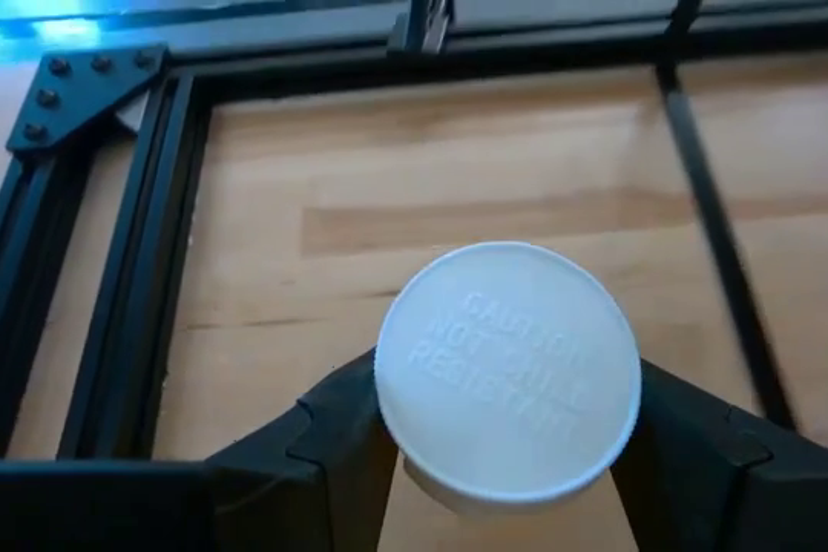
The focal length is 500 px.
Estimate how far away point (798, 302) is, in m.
0.20
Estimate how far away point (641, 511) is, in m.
0.08
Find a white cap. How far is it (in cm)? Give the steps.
Location: (509, 361)
Edges: (465, 247), (550, 502)
Apparent size = √((550 - 465)² + (502 - 247)²) = 269 px
Physical size ≈ 4.6 cm
Depth = focal length · physical size / apparent size = 500 · 4.6 / 269 = 8.6 cm
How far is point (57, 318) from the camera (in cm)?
20.4
